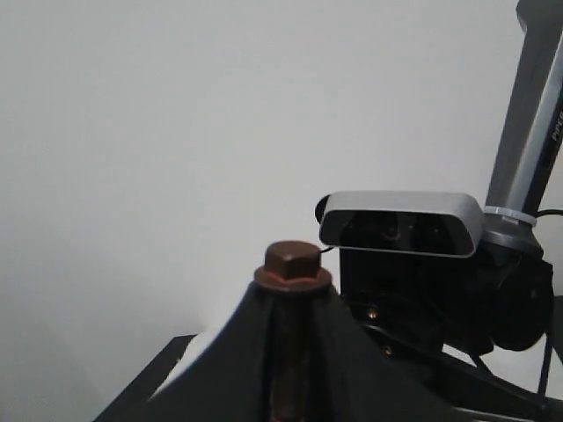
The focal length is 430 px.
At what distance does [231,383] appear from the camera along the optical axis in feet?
0.230

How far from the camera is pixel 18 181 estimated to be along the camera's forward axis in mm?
824

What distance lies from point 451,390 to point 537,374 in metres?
0.439

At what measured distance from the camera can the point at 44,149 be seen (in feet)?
2.608

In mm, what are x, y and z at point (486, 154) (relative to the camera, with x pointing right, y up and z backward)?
(309, 57, -660)

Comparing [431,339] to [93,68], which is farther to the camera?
[93,68]

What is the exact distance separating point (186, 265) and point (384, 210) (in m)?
0.667

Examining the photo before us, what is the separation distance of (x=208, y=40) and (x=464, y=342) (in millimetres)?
585

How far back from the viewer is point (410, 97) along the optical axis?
0.651 metres

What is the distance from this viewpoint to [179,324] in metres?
0.851

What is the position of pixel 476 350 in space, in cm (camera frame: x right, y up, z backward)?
(10.8, -8.8, -24.5)

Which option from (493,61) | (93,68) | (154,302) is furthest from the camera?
(154,302)

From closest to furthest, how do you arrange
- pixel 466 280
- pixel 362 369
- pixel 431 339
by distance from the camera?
pixel 362 369
pixel 431 339
pixel 466 280

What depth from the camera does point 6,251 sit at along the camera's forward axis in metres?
0.871

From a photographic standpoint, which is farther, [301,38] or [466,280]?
[301,38]

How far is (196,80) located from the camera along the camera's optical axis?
2.307 ft

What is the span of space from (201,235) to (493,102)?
0.521 metres

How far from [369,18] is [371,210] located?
50.8cm

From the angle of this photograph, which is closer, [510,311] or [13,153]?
[510,311]

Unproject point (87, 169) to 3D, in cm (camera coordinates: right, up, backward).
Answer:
(-35.2, 4.2, -79.1)

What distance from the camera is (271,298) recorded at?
0.337ft

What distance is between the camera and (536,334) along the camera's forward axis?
24.8 cm

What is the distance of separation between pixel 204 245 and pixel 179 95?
0.887 ft
